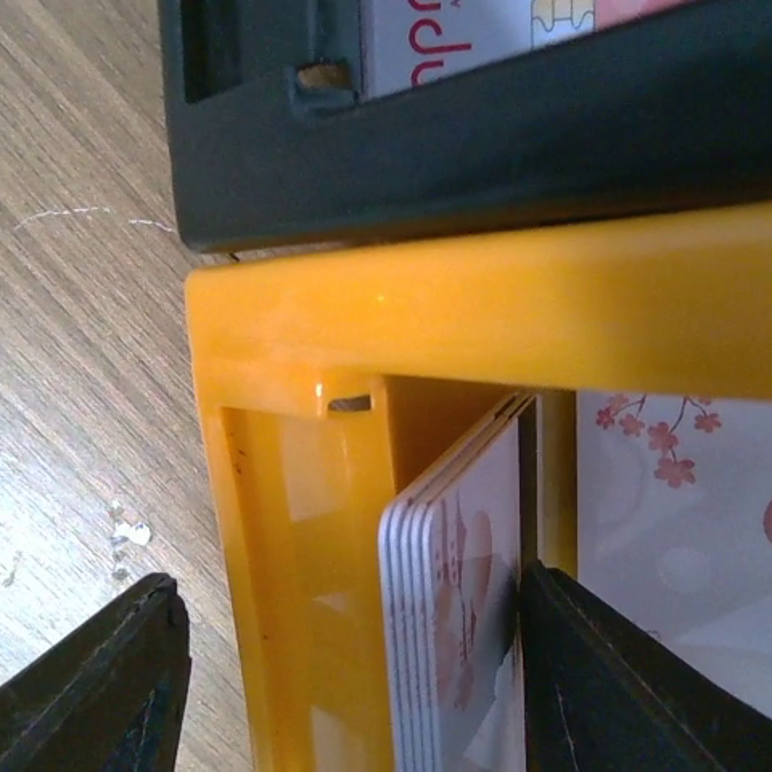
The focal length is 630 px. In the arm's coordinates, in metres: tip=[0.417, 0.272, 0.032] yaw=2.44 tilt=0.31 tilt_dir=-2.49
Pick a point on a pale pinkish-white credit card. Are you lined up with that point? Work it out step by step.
Pale pinkish-white credit card: at (722, 505)
Going straight down, the gripper lands at: (354, 604)
Error right in the image ≈ 0.061 m
Error up in the image ≈ 0.012 m
Image right, in the arm's axes = (cos(yaw), sin(yaw)) = (cos(2.44), sin(2.44)) = (-0.764, 0.645)
Image up, in the arm's axes = (-sin(yaw), cos(yaw)) = (-0.645, -0.764)
Move = error right × image right + error up × image up = 0.061 × (-0.764, 0.645) + 0.012 × (-0.645, -0.764) = (-0.054, 0.030) m
Goal = tip + move = (0.417, 0.272) + (-0.054, 0.030) = (0.363, 0.302) m
Length of the move = √((-0.054)² + 0.030²) = 0.062 m
Lined up (within 0.02 m)? 0.062 ≥ 0.02, so no
